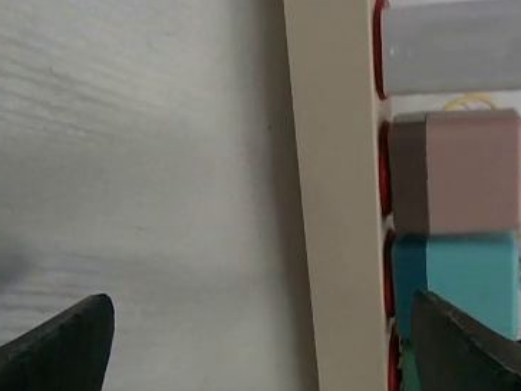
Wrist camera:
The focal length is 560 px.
Prompt: Between the teal charger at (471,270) and the image centre, which has the smaller pixel x-coordinate, the object or the centre?
A: the centre
B: the object
Response: A

Prompt: If a perception system reported the teal charger's side relative to the gripper in the camera view without error, which side would it report, left or right?
A: left
B: right
Response: B

